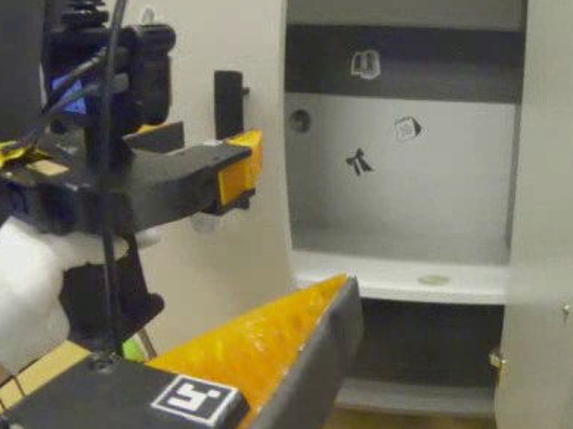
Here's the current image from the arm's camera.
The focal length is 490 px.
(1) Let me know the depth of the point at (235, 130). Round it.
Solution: By my estimate, the point at (235, 130) is 18 inches from the camera.
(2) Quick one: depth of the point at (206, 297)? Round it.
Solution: The distance from the camera to the point at (206, 297) is 24 inches.
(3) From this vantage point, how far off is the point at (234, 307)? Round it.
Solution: From where the picture was taken, the point at (234, 307) is about 23 inches away.
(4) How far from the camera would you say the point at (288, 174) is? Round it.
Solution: Relative to the camera, the point at (288, 174) sits at a depth of 34 inches.
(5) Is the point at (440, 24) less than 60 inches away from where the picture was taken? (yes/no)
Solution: Yes.
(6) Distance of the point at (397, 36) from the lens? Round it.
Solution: The depth of the point at (397, 36) is 28 inches.
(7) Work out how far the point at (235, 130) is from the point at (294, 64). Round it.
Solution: Taking depth into account, the point at (235, 130) and the point at (294, 64) are 16 inches apart.
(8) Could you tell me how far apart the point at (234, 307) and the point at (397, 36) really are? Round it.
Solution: The actual distance between the point at (234, 307) and the point at (397, 36) is close to 21 inches.
